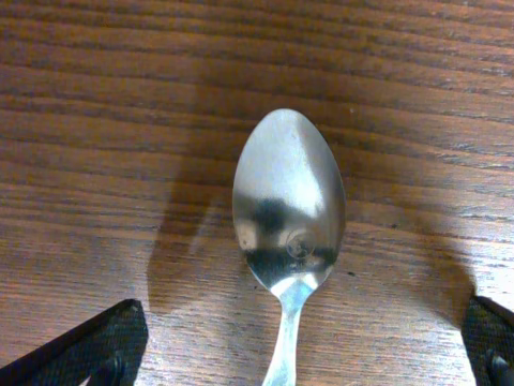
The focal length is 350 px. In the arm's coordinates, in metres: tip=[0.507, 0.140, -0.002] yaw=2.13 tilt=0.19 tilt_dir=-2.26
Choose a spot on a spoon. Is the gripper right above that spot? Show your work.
Spoon: pixel (288, 189)
Spot straight below the gripper: (304, 317)
Gap right in the picture ≈ -0.003 m
Gap up in the picture ≈ 0.038 m
Picture right, in the arm's axes = (cos(yaw), sin(yaw)) = (cos(2.13), sin(2.13)) = (-0.531, 0.848)
Picture up, in the arm's axes = (-sin(yaw), cos(yaw)) = (-0.848, -0.531)
Move = gap right · picture right + gap up · picture up = -0.003 · (-0.531, 0.848) + 0.038 · (-0.848, -0.531) = (-0.031, -0.023) m
Target = tip + move = (0.507, 0.140) + (-0.031, -0.023) = (0.476, 0.117) m
Length of the move = √((-0.031)² + (-0.023)²) = 0.039 m
Lined up (within 0.02 m)? 0.039 ≥ 0.02, so no
